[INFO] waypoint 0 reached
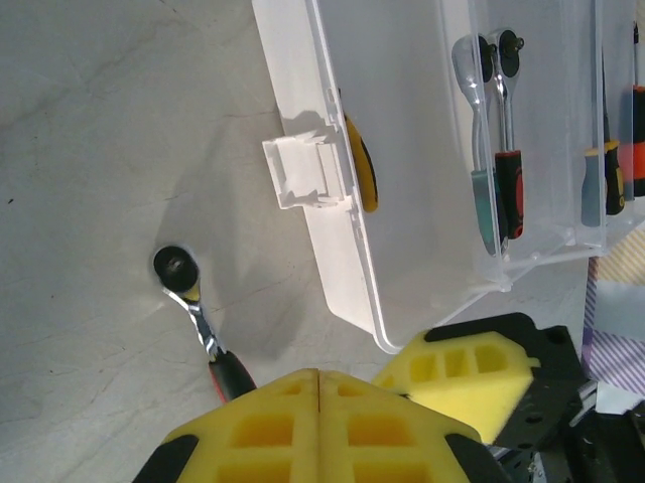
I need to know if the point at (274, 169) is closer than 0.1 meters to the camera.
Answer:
no
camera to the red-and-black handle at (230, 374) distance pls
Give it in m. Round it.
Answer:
0.26 meters
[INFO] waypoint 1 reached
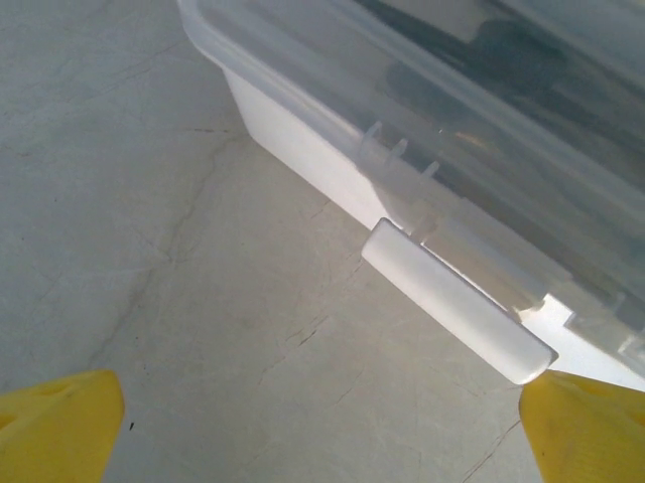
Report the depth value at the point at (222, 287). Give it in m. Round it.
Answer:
0.17 meters
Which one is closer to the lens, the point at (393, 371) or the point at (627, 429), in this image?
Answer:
the point at (627, 429)
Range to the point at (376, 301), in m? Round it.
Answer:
0.17 meters
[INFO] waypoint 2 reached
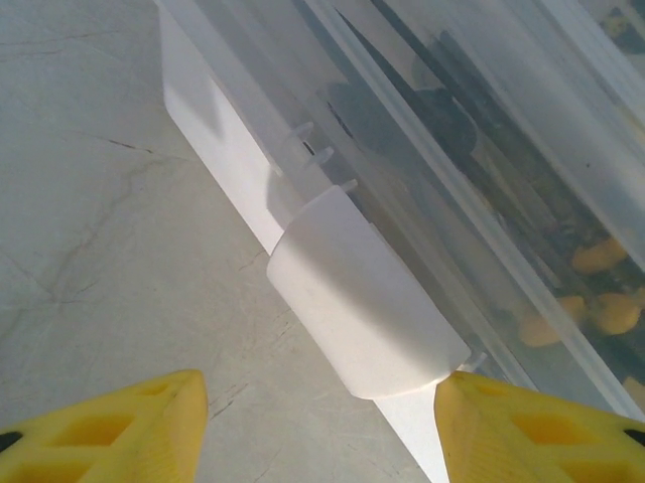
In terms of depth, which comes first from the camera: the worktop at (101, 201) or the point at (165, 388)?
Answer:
the point at (165, 388)
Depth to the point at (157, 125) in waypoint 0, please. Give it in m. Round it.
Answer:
0.23 meters
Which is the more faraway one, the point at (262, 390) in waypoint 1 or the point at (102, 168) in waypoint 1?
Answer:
the point at (102, 168) in waypoint 1
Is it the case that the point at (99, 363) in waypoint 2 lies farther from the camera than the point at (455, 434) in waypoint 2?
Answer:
yes
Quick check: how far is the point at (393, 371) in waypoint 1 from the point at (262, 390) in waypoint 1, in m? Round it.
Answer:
0.05 meters
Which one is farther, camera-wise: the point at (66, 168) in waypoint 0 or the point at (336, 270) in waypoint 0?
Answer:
the point at (336, 270) in waypoint 0
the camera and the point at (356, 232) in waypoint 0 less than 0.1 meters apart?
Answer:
no
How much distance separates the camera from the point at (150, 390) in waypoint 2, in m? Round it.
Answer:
0.08 meters
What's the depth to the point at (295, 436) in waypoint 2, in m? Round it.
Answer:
0.15 meters
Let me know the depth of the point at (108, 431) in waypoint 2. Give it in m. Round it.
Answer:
0.07 meters
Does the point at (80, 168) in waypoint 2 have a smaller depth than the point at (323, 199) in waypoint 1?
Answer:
yes
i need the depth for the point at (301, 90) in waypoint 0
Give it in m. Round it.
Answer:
0.23 meters
